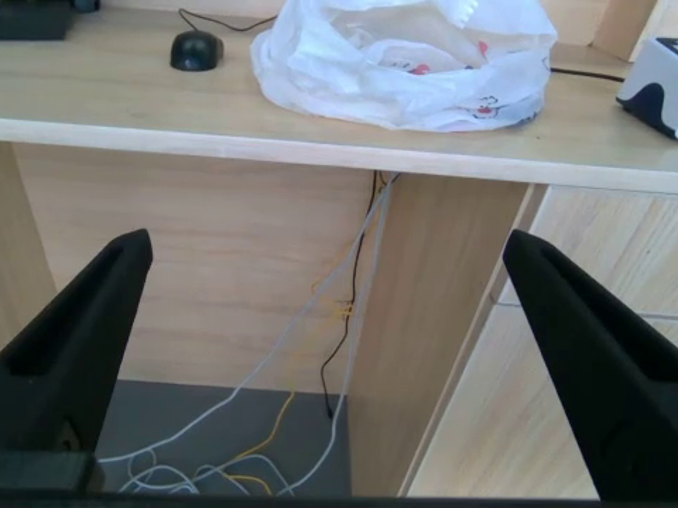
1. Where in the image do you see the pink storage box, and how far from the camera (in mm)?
I can't tell, because I don't see any pink storage box.
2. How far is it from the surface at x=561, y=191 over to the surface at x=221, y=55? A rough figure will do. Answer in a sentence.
The surface at x=561, y=191 and the surface at x=221, y=55 are 404 mm apart.
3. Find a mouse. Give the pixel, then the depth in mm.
x=195, y=51, 510 mm
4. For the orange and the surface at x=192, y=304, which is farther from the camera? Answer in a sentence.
This image doesn't seem to have an orange in it.
